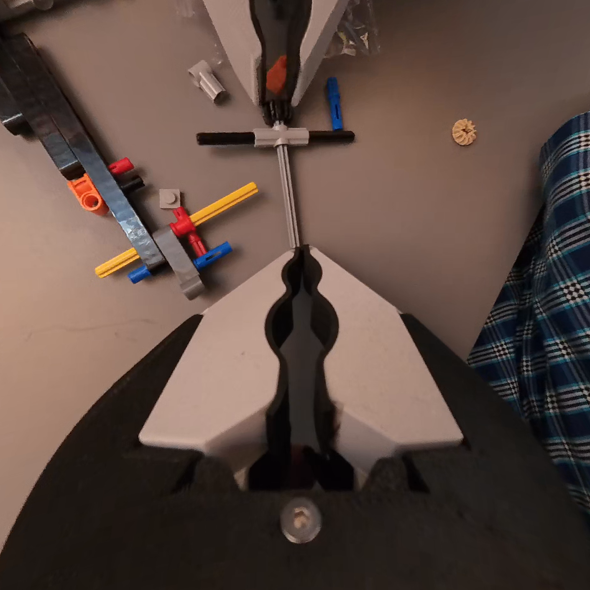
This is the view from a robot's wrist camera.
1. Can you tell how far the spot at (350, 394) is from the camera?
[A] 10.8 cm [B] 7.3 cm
B
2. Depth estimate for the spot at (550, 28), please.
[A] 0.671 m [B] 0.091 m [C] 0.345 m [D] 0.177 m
D
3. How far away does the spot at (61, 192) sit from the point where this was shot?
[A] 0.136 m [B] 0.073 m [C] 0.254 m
A
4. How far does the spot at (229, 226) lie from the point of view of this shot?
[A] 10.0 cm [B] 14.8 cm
B
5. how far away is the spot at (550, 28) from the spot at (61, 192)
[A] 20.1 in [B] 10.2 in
B
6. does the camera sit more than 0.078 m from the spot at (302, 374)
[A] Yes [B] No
A
